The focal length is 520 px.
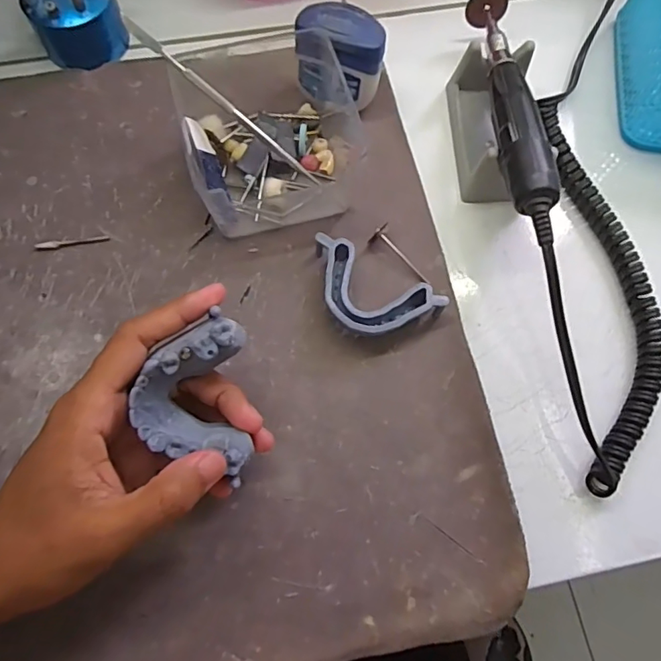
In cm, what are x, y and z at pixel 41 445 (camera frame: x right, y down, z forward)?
(-12.2, 4.9, 22.0)

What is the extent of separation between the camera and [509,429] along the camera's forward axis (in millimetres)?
298

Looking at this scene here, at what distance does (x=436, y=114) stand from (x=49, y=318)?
0.287 meters

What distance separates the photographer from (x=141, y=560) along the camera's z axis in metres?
0.266

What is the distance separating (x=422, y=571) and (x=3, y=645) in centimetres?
20.8

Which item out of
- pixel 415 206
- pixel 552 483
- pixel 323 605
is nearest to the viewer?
pixel 323 605

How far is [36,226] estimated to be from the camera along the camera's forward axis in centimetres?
32.4

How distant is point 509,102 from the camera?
30.8 centimetres

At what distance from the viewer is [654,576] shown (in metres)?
0.990

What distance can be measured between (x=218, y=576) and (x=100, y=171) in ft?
0.848

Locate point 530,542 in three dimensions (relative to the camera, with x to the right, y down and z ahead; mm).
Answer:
(108, 114, 280)

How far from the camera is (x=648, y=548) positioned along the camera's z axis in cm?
27.5

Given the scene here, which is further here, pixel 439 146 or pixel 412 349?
pixel 439 146

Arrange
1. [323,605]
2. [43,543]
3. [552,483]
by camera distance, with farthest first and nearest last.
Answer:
[552,483] → [323,605] → [43,543]

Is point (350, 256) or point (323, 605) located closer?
point (323, 605)

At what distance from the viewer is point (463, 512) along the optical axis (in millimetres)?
278

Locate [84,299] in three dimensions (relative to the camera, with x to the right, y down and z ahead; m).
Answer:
(-0.147, -0.018, 0.310)

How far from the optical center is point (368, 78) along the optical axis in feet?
1.090

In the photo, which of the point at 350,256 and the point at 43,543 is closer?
the point at 43,543

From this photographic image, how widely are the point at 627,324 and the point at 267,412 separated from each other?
0.224 metres

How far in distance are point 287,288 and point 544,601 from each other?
96.4 cm

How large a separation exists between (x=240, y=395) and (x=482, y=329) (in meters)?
0.155

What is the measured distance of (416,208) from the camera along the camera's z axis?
338 mm
